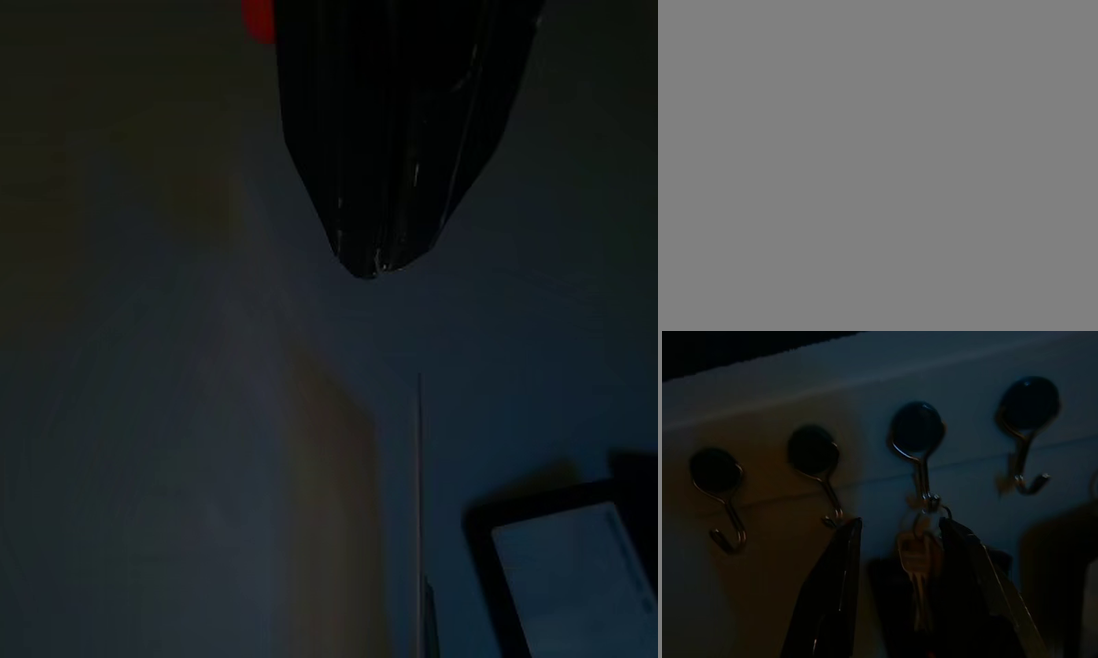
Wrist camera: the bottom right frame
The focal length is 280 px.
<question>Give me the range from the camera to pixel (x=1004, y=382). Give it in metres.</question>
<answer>0.10m</answer>
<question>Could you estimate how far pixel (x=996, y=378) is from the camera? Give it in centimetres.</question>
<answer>10cm</answer>
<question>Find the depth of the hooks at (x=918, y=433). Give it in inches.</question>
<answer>4in</answer>
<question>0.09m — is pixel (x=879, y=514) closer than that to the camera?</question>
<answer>No</answer>
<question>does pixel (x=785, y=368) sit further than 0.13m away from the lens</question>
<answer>No</answer>
